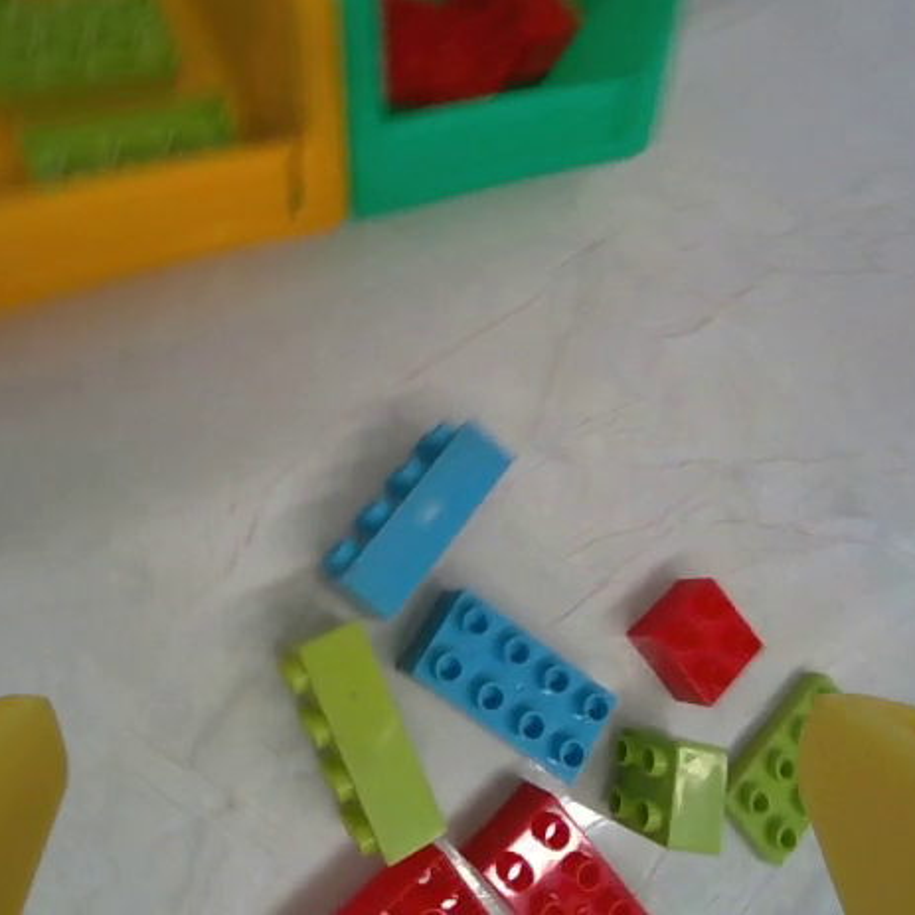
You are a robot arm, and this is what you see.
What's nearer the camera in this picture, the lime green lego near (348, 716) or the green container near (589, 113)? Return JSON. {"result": "lime green lego"}
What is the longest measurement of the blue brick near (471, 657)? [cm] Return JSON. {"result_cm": 6.6}
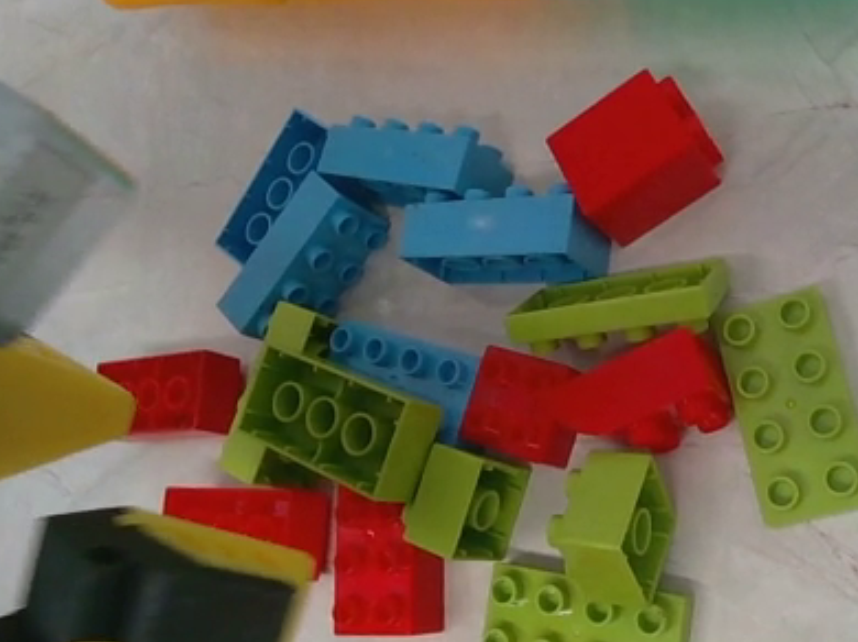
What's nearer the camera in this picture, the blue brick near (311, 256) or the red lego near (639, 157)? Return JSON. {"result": "red lego"}
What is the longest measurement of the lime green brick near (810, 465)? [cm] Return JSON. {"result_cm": 6.2}
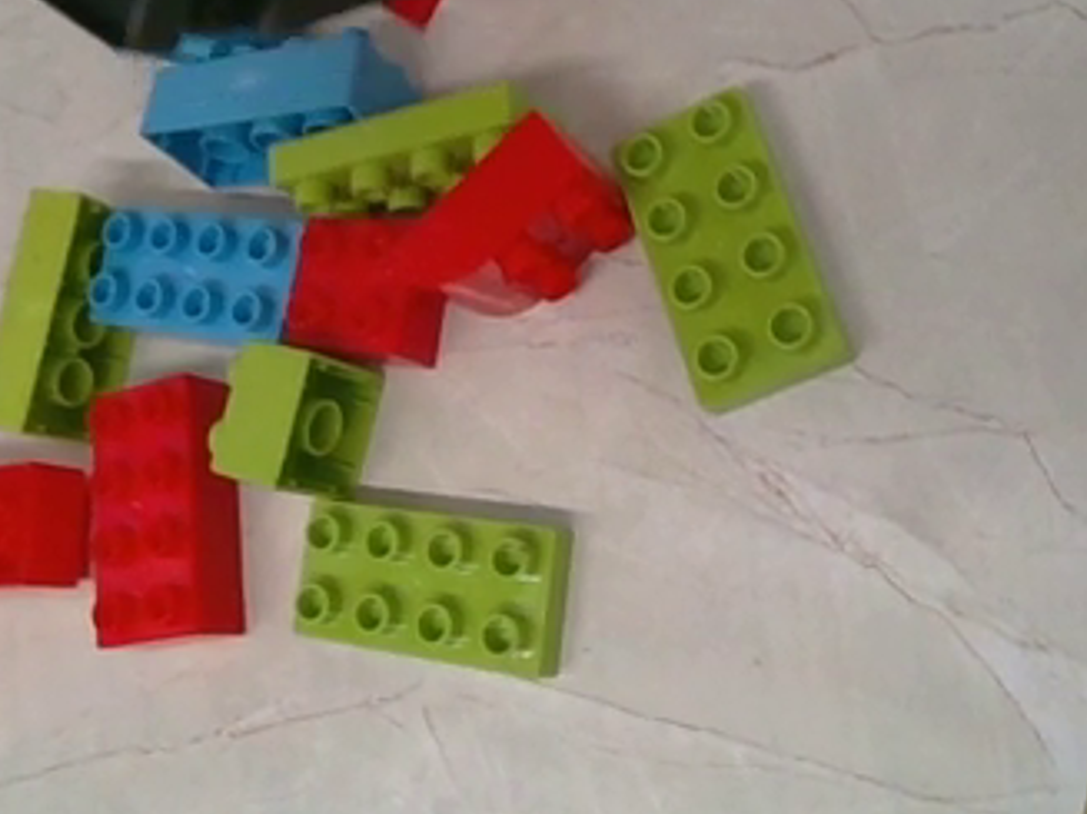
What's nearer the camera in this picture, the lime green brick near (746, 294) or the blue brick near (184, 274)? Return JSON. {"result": "lime green brick"}
